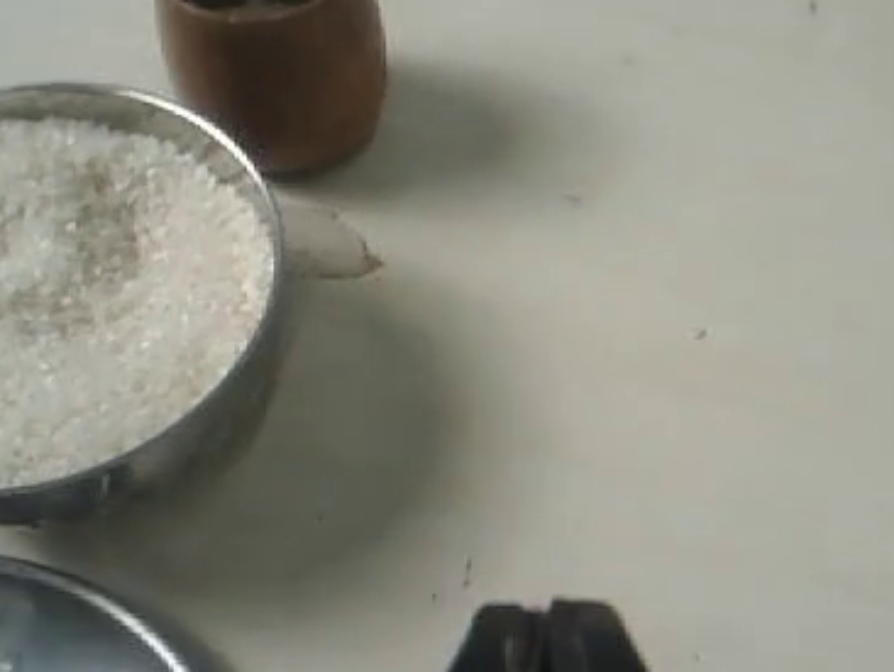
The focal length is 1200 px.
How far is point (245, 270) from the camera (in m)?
0.35
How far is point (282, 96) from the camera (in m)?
0.39
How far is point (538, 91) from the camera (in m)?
0.46
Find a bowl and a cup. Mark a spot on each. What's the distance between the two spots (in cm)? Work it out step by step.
Bowl: pixel (221, 423), depth ~ 33.2 cm
Cup: pixel (311, 81), depth ~ 39.0 cm
Difference across the image ~ 10.9 cm
Depth difference = 39.0 - 33.2 = 5.8 cm
Straight-line distance = sqrt(difference across the image**2 + depth difference**2) = sqrt(10.9**2 + 5.8**2) = 12.3 cm
